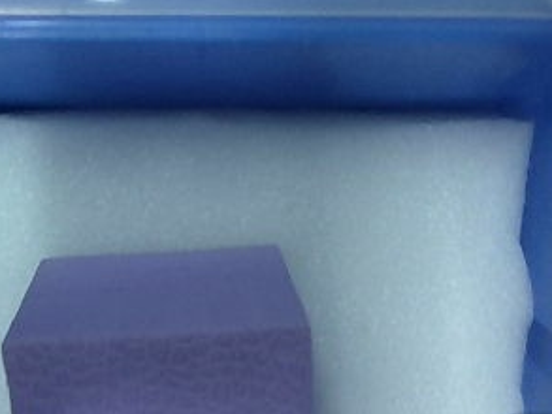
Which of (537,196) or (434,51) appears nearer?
(434,51)

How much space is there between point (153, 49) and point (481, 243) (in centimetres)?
10.5

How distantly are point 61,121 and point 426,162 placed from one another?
9.7 cm

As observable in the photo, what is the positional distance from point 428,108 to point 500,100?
18 millimetres

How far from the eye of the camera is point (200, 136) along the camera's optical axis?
9.05 inches

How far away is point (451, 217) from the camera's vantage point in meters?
0.240

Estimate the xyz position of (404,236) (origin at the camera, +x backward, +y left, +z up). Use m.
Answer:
(-0.240, -0.034, -0.007)

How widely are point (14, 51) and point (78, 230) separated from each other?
0.058m

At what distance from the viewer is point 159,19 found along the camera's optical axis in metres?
0.186

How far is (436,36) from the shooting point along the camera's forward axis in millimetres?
194

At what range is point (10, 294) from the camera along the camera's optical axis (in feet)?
0.762

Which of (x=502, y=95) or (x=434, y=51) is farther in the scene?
(x=502, y=95)

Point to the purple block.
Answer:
(162, 409)

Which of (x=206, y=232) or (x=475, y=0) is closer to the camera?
(x=475, y=0)

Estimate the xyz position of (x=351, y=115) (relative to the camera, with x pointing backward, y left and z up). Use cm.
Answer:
(-23.4, -2.0, 2.4)

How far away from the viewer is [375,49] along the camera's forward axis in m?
0.197

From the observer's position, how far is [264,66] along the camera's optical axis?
20.6 cm

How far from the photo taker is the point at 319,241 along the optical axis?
239 millimetres
